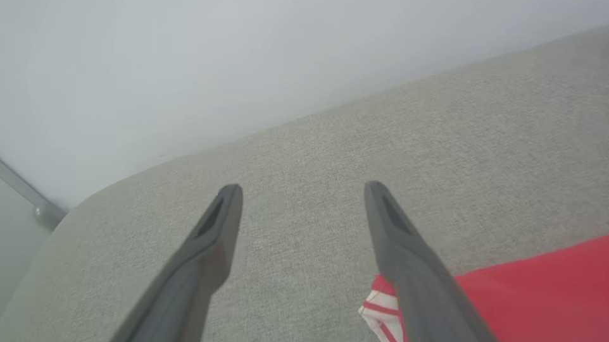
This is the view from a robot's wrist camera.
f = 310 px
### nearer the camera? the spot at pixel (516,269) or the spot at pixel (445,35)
the spot at pixel (516,269)

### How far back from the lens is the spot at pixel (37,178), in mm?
686 mm

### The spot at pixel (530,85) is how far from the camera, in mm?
325 mm

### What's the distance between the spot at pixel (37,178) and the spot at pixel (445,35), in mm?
898 mm

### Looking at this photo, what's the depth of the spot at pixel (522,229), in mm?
207 mm

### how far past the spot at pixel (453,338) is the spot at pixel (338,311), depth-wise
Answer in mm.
150 mm

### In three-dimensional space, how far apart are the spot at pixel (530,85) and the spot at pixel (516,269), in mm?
238 mm

